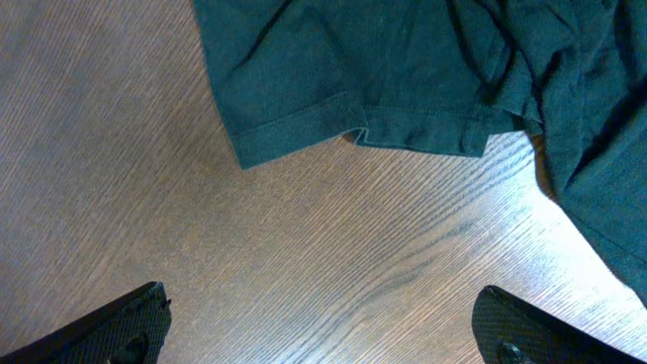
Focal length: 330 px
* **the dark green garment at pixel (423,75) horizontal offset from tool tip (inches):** right by 2.4
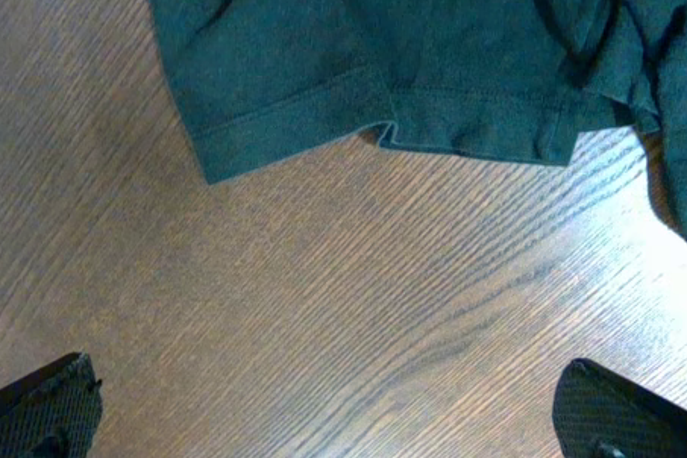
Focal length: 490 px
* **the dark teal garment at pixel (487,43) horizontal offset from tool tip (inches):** right by 2.5
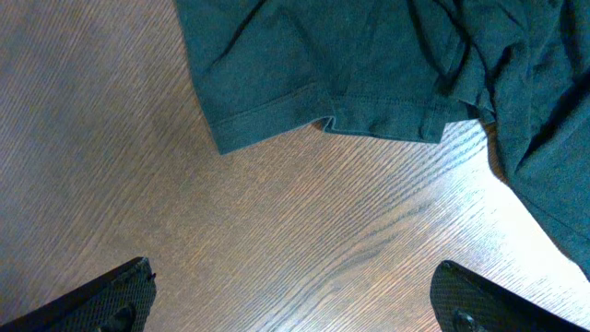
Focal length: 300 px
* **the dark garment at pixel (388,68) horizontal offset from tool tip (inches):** right by 2.5
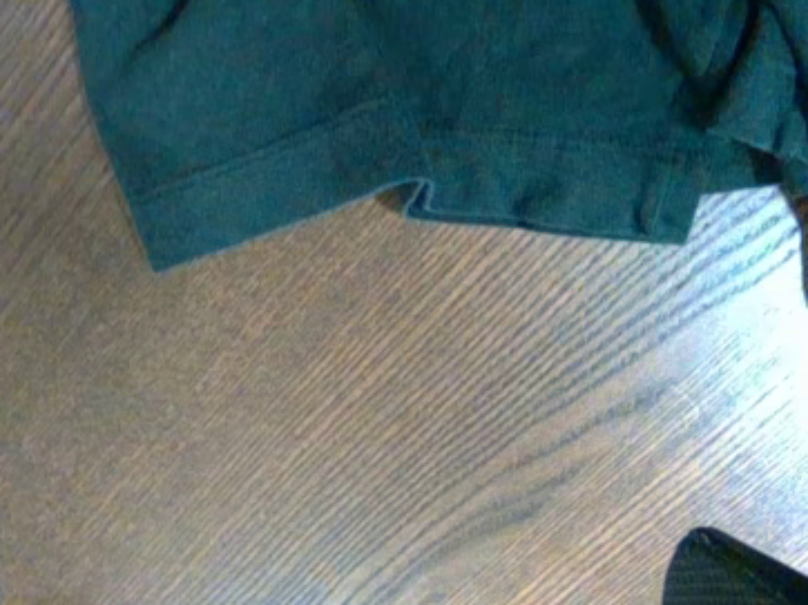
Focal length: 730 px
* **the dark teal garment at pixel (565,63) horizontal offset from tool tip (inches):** right by 2.5
